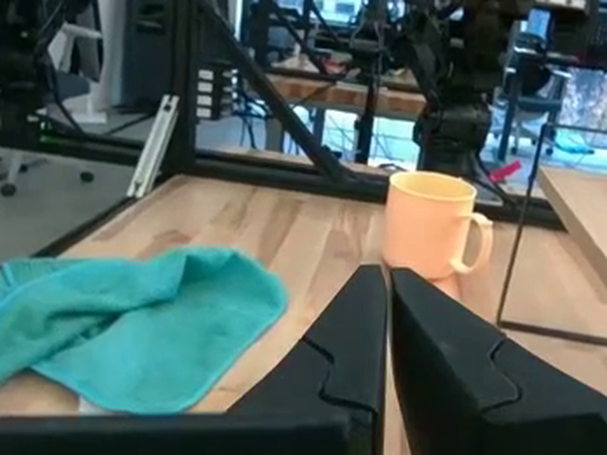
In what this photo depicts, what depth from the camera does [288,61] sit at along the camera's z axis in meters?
2.09

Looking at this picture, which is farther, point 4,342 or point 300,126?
point 300,126

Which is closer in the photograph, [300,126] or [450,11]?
[450,11]

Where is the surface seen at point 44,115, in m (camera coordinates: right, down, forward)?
(-0.376, -0.164, 0.848)

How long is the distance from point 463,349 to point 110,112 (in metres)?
5.00

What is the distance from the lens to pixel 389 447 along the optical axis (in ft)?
1.15

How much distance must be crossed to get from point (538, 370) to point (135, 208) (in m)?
0.64

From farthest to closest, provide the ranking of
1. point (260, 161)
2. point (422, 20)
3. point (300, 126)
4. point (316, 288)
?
point (260, 161) → point (300, 126) → point (422, 20) → point (316, 288)

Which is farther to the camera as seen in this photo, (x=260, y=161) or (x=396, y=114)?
(x=396, y=114)

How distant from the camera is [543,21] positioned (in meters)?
0.59

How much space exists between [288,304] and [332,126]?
1.46m

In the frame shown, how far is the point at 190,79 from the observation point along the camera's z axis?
0.76 m

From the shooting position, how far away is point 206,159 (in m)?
0.82

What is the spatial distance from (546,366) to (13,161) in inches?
141.22

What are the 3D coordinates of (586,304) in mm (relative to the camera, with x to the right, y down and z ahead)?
(280, 75, 545)

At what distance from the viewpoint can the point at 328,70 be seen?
75.31 inches

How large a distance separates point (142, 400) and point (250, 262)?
17.0cm

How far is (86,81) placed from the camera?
3.20 metres

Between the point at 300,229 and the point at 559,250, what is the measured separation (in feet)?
1.02

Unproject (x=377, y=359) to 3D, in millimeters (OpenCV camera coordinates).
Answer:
(9, 16, 70)

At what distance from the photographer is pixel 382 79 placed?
185.1cm

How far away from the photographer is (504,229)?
721 millimetres

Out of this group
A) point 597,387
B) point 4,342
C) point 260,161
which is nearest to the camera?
point 4,342
